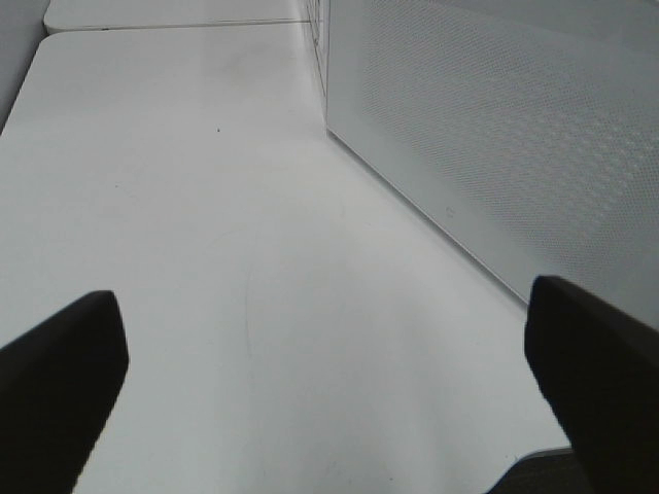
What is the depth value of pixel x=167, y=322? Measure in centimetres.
~39.3 cm.
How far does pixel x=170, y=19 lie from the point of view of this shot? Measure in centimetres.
~70.0 cm.
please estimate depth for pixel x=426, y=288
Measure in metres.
~0.416 m.
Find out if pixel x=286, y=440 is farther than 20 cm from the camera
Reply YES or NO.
YES.
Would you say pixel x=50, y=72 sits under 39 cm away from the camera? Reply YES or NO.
NO.
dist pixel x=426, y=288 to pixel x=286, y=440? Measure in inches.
~6.4 in.
